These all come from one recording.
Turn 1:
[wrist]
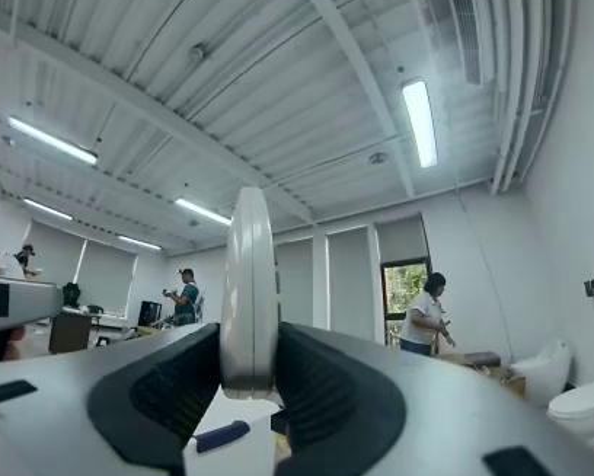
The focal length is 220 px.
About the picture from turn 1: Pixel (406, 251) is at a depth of 3.73 m.
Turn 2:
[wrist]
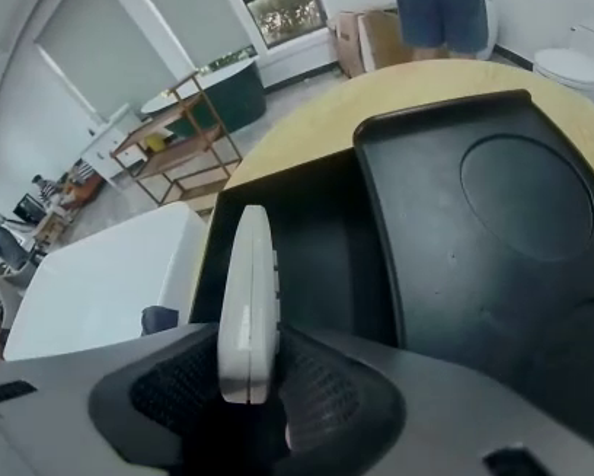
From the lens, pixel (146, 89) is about 2.29 m away.
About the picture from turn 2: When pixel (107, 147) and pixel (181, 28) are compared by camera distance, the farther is pixel (107, 147).
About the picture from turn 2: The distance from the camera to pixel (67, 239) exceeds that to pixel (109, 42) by 1.07 m.
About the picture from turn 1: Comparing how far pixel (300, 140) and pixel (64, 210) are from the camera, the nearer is pixel (300, 140).
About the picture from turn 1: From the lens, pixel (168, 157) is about 2.64 m away.
